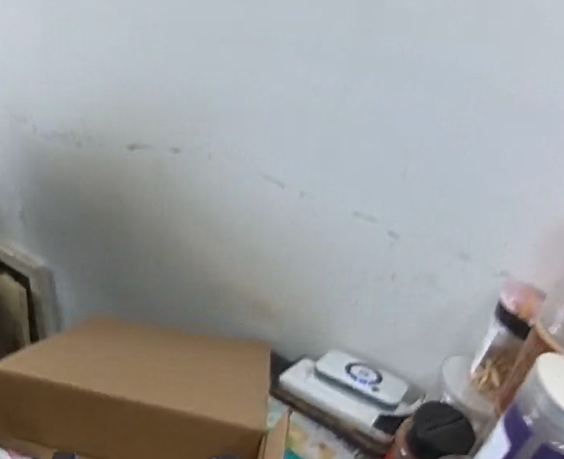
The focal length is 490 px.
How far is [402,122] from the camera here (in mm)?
431

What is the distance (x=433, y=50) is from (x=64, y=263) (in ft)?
2.168

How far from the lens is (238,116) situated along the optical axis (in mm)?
519

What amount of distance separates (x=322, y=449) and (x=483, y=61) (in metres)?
0.380

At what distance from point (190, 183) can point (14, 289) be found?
50.6cm

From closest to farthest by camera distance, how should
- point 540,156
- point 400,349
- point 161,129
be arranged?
point 540,156 → point 400,349 → point 161,129

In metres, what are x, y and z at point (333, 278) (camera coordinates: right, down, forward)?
(0.055, 0.049, 0.516)

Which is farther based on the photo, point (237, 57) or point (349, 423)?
point (237, 57)

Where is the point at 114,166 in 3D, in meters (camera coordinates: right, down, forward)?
(-0.221, -0.090, 0.636)

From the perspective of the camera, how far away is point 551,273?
0.391 m

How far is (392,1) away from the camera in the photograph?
0.397 m

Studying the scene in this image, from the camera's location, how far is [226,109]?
1.714 ft

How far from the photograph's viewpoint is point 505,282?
41.0 cm

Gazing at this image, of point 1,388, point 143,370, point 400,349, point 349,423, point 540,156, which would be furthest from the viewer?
point 400,349

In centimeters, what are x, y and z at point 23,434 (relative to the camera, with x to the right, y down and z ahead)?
(-22.3, 17.7, 36.0)

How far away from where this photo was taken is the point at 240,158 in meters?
0.534

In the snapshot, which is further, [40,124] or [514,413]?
[40,124]

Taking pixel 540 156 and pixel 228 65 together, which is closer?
pixel 540 156

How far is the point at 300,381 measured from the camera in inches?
18.97

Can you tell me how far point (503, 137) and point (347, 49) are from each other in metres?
0.156

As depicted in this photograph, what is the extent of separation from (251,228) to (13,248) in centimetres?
56.5

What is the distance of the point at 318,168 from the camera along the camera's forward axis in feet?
1.606

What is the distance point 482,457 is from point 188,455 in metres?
0.227
